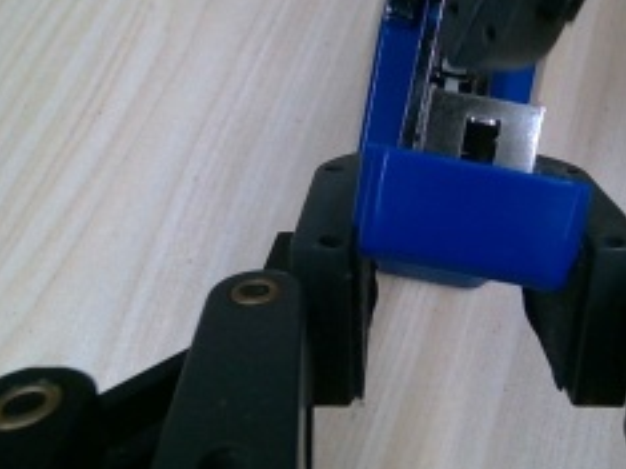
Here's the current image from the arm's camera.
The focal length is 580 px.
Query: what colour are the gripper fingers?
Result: The gripper fingers are black.
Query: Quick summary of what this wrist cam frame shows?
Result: A blue stapler sits between the black jaws of a gripper, above a pale wood-grain surface.
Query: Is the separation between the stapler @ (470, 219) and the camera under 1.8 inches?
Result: No
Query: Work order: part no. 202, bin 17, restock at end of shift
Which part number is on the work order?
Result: The part number is 202.
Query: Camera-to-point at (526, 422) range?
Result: 6.5 inches
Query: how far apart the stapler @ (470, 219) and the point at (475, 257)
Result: 0.2 inches
